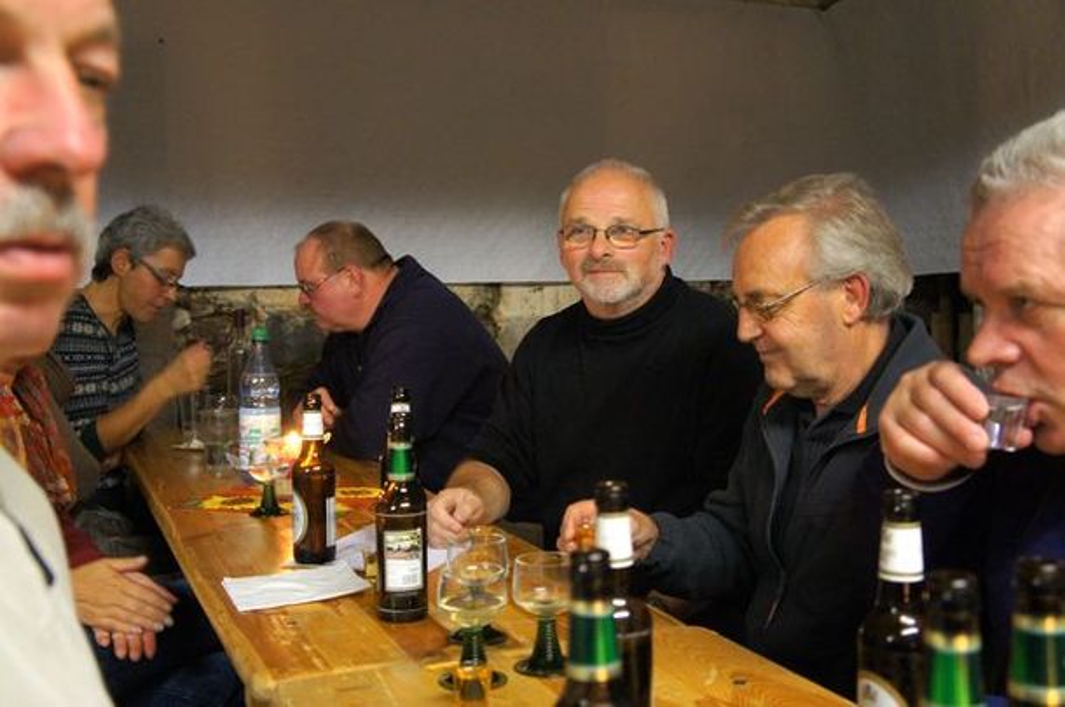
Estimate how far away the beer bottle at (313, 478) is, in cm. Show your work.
Opposite edges: (314, 392), (313, 565)
True span ~ 27.1 cm
Span in the image = sqrt((314 - 313)**2 + (565 - 392)**2) = 173 px
Focal length ~ 1240 px
Distance = focal length * true span / span in the image = 1240 * 27.1 / 173 = 194.2 cm
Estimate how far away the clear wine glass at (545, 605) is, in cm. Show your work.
Opposite edges: (540, 550), (540, 677)
True span ~ 14.1 cm
Span in the image = 677 - 550 = 127 px
Distance = focal length * true span / span in the image = 1240 * 14.1 / 127 = 137.7 cm
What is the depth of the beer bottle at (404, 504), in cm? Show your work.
Opposite edges: (401, 388), (401, 621)
True span ~ 30.2 cm
Span in the image = 621 - 388 = 233 px
Distance = focal length * true span / span in the image = 1240 * 30.2 / 233 = 160.7 cm
